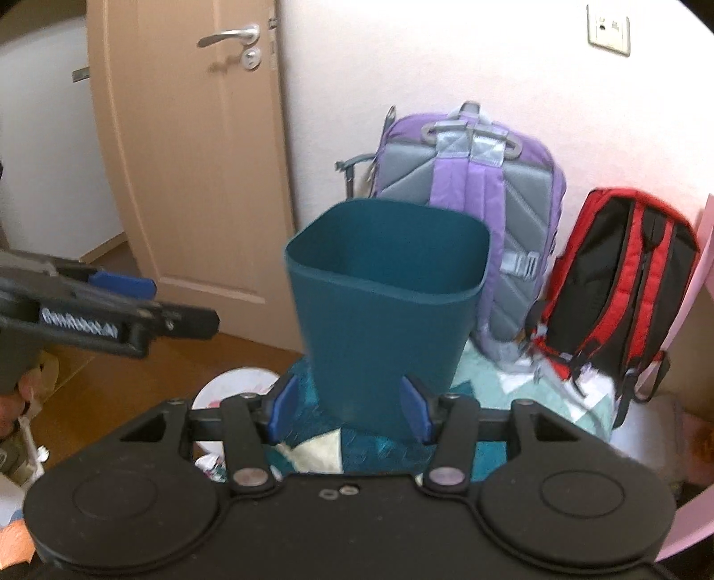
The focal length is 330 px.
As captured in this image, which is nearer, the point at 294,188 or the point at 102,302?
the point at 102,302

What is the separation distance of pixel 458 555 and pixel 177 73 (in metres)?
0.992

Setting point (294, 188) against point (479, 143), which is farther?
point (294, 188)

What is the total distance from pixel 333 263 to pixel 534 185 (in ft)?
1.046

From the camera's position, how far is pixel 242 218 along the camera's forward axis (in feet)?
2.844

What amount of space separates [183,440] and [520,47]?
2.229 feet

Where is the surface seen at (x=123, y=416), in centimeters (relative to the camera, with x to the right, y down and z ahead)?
(-80.9, 39.6, 91.5)

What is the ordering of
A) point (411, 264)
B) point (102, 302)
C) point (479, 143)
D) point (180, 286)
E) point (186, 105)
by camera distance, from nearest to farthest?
point (102, 302), point (479, 143), point (411, 264), point (186, 105), point (180, 286)

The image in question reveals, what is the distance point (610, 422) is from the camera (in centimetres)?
43.5

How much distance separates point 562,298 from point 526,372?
15.3 centimetres

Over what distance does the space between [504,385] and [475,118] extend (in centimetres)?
44.6

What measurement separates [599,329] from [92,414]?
5.009 feet

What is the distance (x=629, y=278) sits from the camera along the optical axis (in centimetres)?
42.4

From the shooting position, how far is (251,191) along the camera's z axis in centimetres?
80.4

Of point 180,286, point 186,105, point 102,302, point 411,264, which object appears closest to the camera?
point 102,302

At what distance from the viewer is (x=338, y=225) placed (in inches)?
18.42

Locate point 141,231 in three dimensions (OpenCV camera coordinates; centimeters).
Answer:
(-79.0, -27.2, 103.3)

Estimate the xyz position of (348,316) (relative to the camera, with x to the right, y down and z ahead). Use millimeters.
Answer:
(-5, 12, 333)

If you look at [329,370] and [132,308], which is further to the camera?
[329,370]

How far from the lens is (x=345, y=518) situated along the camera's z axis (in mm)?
47

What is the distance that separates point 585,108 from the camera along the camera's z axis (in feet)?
1.304

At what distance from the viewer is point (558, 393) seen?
509 millimetres

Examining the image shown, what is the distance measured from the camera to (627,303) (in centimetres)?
43.3
